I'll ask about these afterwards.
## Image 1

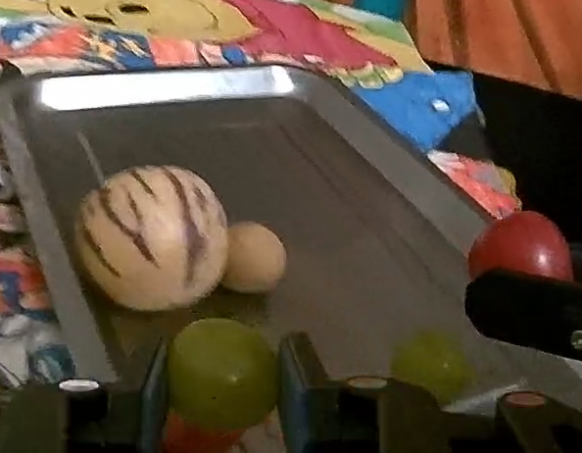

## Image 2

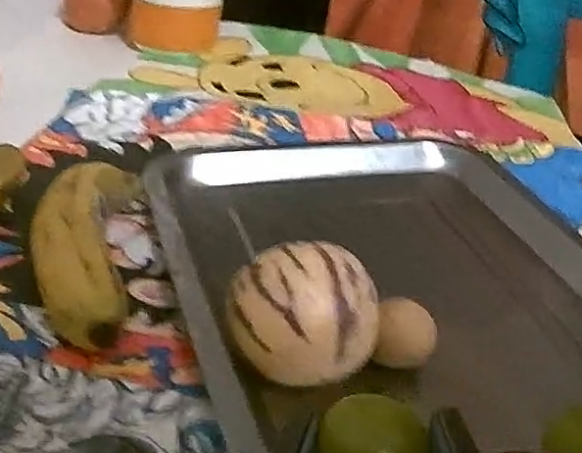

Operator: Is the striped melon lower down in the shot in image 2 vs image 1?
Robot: yes
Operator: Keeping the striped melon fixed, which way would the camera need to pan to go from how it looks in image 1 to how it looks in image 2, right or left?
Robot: left
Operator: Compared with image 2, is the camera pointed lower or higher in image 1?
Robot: lower
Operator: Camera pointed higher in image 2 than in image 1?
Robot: yes
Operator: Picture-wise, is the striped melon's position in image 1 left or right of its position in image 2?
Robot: left
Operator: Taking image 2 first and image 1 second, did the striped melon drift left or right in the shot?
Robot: left
